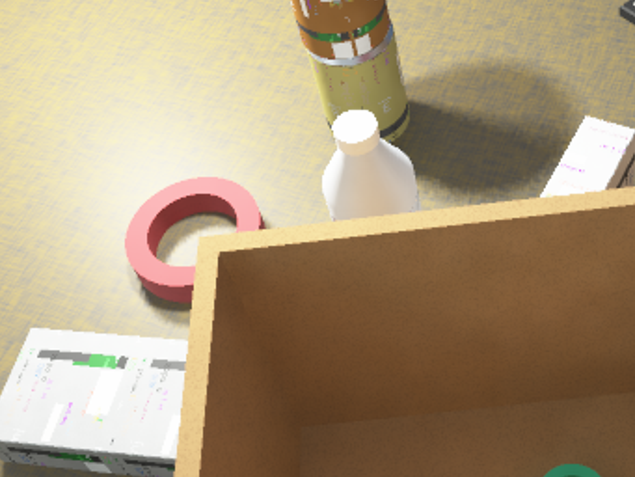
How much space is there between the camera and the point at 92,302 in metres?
0.890

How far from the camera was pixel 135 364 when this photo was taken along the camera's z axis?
797mm

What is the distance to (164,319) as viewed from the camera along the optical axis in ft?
2.836

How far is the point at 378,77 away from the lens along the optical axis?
86.5cm

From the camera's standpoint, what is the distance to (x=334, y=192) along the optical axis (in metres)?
0.734

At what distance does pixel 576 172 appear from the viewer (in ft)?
2.166
